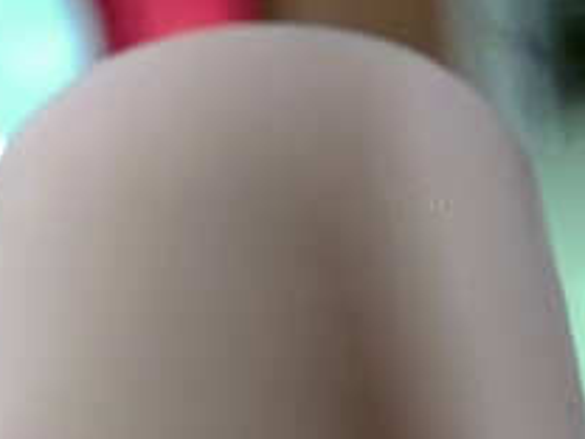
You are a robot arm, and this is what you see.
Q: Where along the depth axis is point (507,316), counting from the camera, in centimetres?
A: That's 8.4 cm.
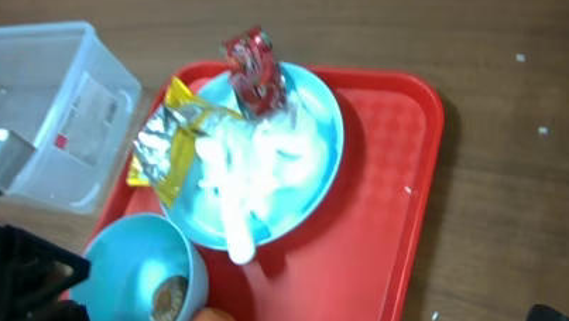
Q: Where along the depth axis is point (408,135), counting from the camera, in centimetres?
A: That's 38.0 cm.
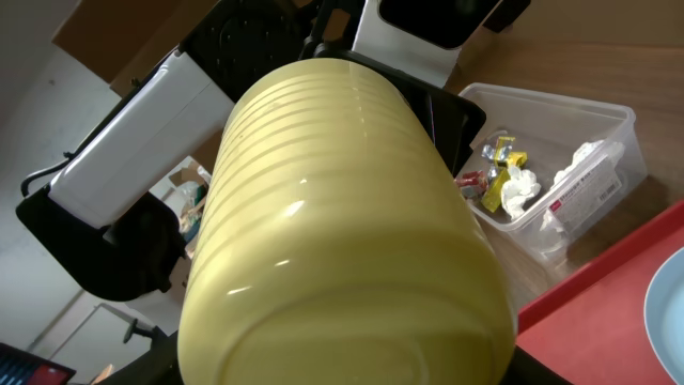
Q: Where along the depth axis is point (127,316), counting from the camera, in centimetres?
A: That's 244.5 cm.
